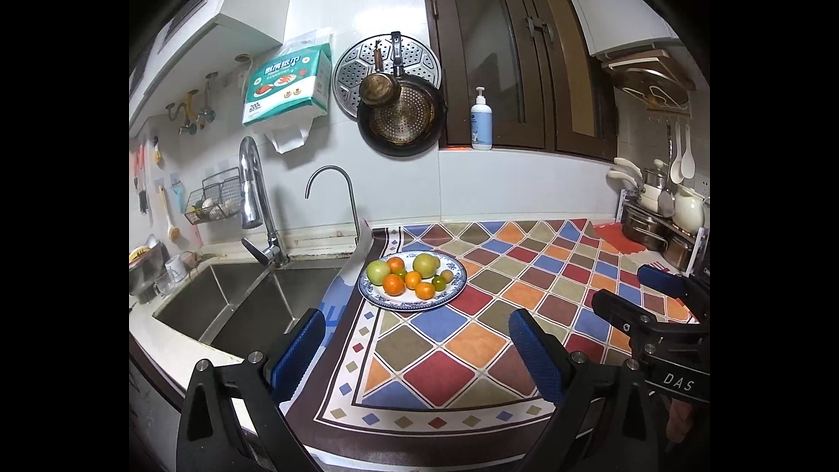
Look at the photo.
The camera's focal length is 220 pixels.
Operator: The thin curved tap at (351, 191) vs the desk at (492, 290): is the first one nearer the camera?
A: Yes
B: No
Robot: B
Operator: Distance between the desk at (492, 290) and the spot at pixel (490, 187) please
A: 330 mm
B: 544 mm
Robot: A
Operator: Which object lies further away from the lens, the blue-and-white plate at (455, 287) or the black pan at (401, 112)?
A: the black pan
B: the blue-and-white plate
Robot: A
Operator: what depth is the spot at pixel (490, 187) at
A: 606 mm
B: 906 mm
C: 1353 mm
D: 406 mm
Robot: A
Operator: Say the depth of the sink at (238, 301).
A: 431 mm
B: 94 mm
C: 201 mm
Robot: A
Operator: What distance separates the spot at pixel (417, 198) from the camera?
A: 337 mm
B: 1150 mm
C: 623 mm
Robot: C
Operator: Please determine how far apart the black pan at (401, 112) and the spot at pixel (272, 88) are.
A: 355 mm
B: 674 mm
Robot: A
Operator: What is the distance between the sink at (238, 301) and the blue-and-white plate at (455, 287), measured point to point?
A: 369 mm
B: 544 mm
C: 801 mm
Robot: B
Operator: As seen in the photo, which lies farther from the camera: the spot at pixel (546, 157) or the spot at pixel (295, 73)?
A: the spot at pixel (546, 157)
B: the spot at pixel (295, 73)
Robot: A
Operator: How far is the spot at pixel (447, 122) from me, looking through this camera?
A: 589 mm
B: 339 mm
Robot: A
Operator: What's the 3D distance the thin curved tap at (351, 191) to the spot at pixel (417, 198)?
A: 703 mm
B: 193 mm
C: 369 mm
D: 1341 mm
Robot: B
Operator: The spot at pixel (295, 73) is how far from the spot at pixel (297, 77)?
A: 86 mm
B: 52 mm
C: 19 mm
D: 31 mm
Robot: C
